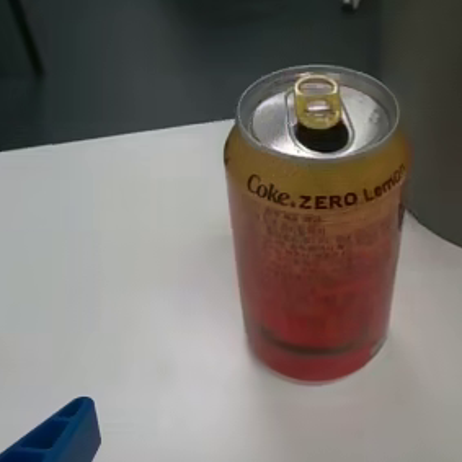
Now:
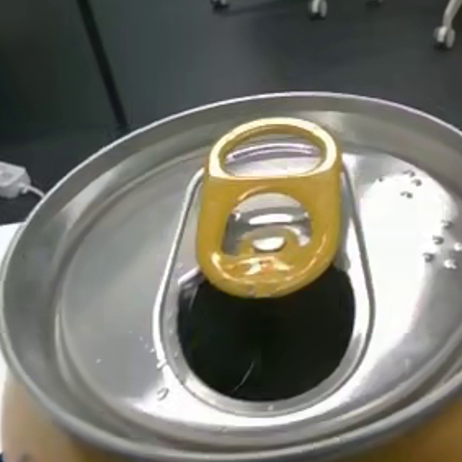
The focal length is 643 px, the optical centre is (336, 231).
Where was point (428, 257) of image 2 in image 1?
[369, 119]
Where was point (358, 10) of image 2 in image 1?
out of view
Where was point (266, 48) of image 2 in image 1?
[180, 1]
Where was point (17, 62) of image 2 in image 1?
out of view
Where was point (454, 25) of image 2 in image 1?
out of view
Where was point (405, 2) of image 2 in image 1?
out of view
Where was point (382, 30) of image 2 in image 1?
out of view
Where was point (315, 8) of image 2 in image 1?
out of view
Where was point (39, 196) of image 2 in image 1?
out of view
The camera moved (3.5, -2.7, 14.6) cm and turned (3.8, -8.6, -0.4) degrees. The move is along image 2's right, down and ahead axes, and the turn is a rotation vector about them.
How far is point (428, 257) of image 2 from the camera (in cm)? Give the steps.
Same point in image 1: (369, 119)
Lens distortion: small
Corrected for the turn = (369, 119) rotated by (-3.8, 8.6, 0.4) degrees = (467, 161)
Parallax in y = 161 - 257 = -96 px
Pixels from centre = 161 - 231 = -70 px
Depth = (focal length * move down - pixels from centre * move ahead) / parallax = (643 * (-2.7) - (-70) * 14.6) / (-96) = (-1736.1 - (-1022)) / (-96) = -714.1 / (-96) = 7.4 cm
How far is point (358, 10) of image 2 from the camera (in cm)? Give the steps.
Same point in image 1: out of view, so can't triangulate
Estimated depth: about 214.4 cm
